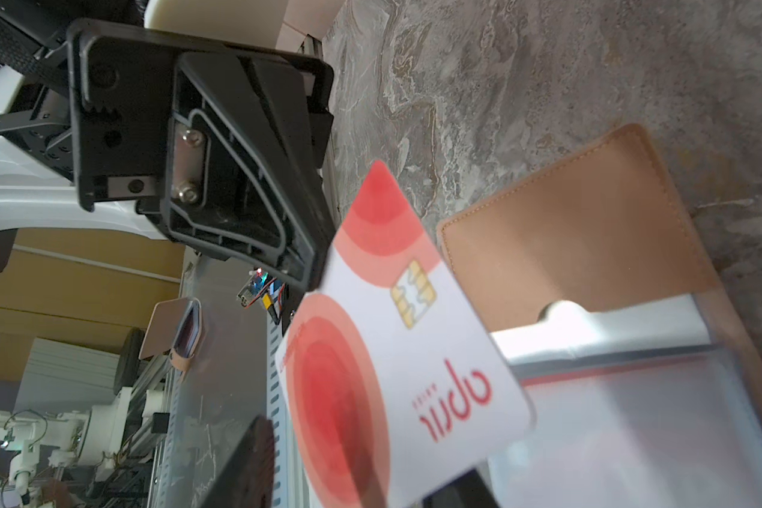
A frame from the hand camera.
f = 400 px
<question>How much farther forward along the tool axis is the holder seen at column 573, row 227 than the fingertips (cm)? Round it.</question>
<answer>The holder seen at column 573, row 227 is 8 cm ahead.</answer>
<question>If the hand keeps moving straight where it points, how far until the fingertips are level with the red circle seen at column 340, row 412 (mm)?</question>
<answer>Still 7 mm.</answer>
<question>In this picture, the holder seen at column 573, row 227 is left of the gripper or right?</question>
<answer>Easy: right.</answer>
